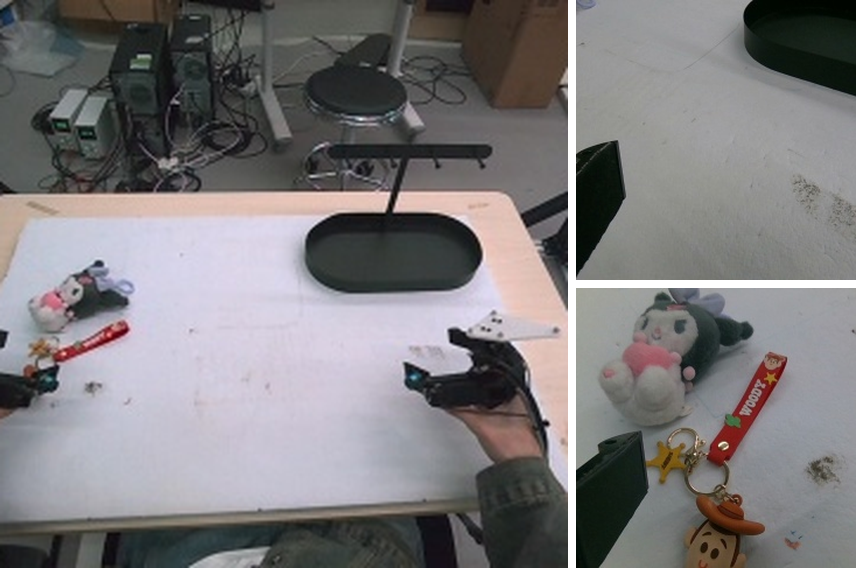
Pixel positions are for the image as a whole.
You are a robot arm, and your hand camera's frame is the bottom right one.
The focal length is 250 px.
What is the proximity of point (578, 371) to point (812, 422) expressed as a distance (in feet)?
0.676

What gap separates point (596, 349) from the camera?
250 millimetres

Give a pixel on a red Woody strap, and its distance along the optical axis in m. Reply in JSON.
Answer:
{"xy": [748, 407], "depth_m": 0.195}

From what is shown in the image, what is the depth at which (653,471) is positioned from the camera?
0.594ft

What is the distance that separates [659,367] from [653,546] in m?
0.108

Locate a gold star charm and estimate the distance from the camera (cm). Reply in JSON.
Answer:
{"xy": [666, 458], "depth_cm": 18.1}

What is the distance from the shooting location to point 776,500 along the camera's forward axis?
0.163 metres

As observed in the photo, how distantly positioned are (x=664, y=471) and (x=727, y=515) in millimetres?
60

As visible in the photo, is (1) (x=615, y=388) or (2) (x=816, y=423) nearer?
(1) (x=615, y=388)

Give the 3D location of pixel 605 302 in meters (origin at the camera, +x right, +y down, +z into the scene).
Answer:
(-0.119, -0.137, 0.287)

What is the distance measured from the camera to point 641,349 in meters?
0.166

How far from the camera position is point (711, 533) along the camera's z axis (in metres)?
0.135

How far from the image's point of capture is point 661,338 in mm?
181

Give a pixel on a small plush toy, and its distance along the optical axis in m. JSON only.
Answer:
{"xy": [664, 358], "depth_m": 0.169}

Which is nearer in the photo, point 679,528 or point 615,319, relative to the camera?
point 679,528

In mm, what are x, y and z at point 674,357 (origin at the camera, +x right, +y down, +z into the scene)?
(-28, -48, 177)

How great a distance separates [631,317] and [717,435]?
172mm

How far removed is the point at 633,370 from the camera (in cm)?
16.4

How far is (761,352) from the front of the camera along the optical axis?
23.3 cm

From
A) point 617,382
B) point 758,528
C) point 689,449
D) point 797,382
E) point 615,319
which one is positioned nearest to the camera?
point 758,528
